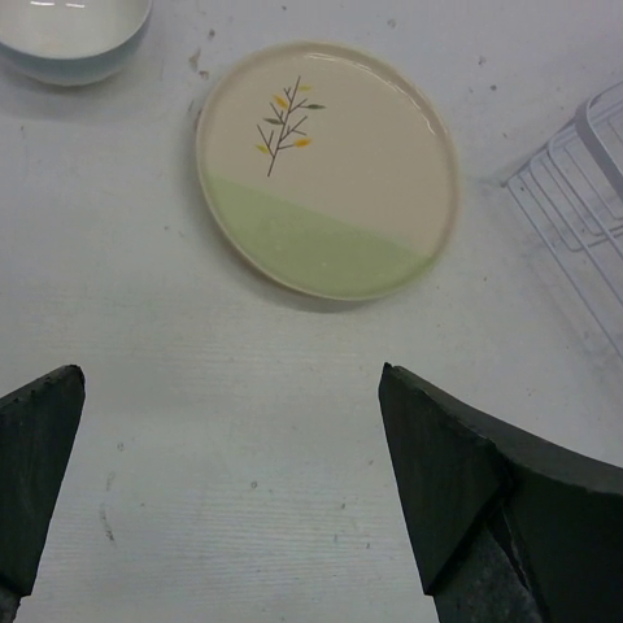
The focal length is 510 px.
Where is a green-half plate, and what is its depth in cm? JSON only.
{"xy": [329, 169], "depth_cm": 38.5}
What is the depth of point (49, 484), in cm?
12.5
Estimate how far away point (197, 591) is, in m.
0.322
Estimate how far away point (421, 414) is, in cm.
11.2
